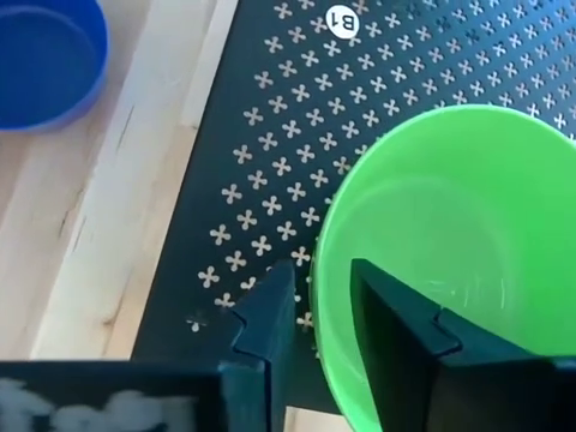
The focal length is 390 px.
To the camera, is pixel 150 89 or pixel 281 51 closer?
pixel 281 51

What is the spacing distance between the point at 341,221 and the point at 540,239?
0.264 feet

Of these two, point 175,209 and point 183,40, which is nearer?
point 175,209

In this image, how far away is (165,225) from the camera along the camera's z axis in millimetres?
286

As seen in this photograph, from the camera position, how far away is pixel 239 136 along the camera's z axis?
0.496 ft

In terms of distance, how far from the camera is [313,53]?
0.530ft

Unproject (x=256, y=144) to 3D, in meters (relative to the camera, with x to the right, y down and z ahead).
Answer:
(-0.012, -0.028, 0.152)

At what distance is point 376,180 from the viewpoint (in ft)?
0.479

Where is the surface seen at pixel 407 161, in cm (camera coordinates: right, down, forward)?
(4.3, -2.0, 14.1)

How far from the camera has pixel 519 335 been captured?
0.513 ft

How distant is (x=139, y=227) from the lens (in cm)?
28.2

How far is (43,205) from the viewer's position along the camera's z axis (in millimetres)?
269

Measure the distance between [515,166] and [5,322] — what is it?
1.002 ft

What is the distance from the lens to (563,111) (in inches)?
7.43

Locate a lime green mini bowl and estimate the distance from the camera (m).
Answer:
[487,251], 0.160 m

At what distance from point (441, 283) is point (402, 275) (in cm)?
1.7

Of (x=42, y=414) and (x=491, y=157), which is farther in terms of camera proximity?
(x=491, y=157)

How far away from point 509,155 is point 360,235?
61 mm
